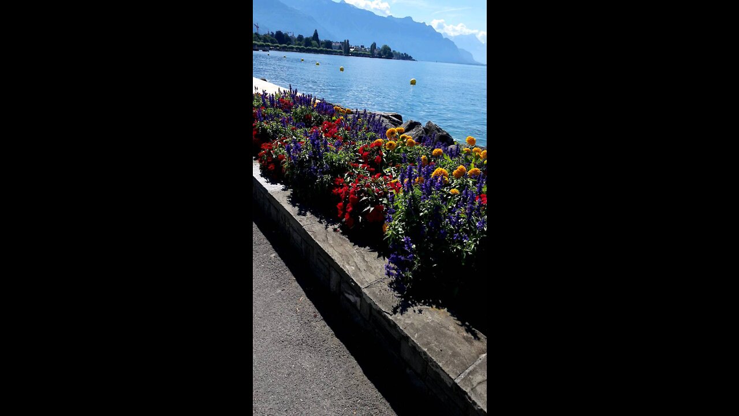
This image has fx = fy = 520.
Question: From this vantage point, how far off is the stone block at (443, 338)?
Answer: ~2.84 m

